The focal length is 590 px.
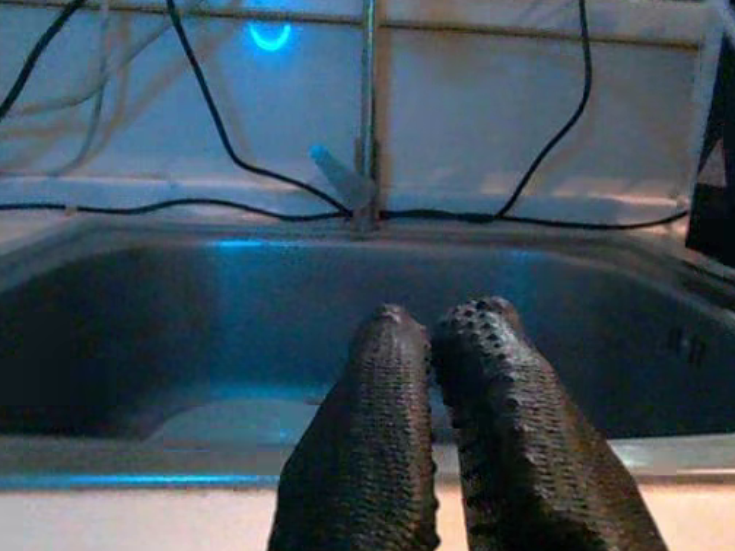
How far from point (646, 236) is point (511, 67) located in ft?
0.722

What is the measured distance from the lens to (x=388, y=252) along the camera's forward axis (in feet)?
1.805

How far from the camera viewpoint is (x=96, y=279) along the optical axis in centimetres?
48.1

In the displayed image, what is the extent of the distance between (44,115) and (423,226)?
1.273ft

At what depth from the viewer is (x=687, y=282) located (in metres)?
0.441

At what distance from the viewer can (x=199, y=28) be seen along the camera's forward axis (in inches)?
22.06

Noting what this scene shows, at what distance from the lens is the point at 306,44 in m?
0.569

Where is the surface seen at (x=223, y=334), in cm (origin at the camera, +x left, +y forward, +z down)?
(13.3, 55.1, 5.5)

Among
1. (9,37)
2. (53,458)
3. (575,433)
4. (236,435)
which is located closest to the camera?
(575,433)

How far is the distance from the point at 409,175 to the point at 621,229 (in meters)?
0.237

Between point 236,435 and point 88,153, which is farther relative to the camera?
point 88,153

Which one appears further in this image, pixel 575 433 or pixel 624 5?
pixel 624 5

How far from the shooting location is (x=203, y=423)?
447mm

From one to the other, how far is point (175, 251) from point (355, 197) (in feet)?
0.552

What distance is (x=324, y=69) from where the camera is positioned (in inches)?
22.69

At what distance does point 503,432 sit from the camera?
66 millimetres

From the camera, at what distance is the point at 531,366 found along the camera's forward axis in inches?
2.96

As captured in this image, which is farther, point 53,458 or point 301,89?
point 301,89

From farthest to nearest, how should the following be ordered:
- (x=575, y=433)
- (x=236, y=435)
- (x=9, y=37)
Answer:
(x=9, y=37) → (x=236, y=435) → (x=575, y=433)

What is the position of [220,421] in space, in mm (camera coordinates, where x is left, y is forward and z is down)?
(112, 453, 112)

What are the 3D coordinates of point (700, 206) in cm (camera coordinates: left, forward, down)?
(-29.8, 50.8, -6.2)

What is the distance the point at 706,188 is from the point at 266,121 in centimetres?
41.7

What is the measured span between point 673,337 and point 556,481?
411 mm
